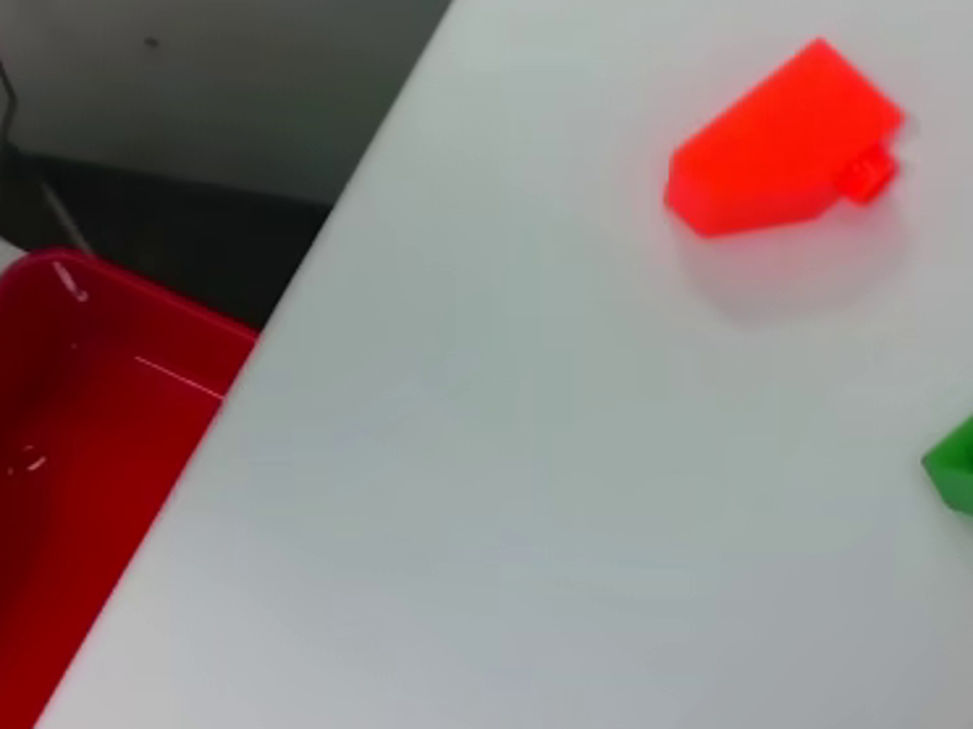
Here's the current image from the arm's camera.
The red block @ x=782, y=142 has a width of 0.02 m.
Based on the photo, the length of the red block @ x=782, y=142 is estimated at 0.04 m.
